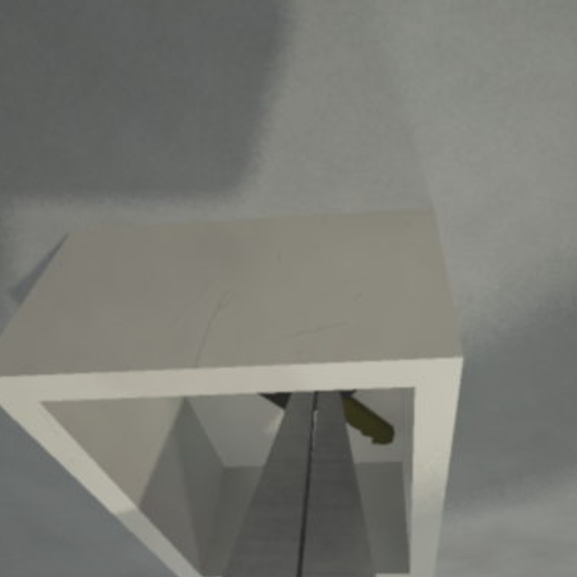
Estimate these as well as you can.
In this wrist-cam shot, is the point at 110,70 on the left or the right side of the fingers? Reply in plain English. Measured against the claw, the point at 110,70 lies left.
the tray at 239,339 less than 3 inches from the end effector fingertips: yes
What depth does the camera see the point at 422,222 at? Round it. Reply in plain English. In camera coordinates, the point at 422,222 has a depth of 3 inches.
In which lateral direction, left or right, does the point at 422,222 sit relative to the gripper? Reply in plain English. Horizontally, the point at 422,222 is offset from the gripper to the right.
